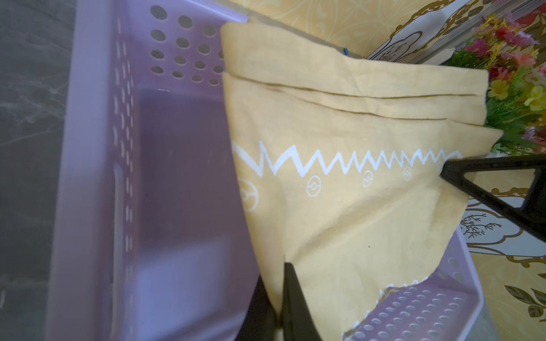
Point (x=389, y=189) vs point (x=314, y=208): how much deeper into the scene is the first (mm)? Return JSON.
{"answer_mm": 38}

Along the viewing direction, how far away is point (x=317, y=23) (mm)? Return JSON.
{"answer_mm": 344}

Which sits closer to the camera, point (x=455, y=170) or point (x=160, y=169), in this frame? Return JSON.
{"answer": "point (x=160, y=169)"}

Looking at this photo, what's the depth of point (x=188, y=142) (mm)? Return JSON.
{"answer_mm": 166}

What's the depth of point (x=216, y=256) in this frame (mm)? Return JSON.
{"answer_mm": 154}

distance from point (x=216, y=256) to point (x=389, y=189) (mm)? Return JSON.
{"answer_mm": 149}

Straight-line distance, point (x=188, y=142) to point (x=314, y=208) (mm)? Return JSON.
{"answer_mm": 119}

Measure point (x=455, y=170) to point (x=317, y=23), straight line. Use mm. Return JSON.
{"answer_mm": 310}

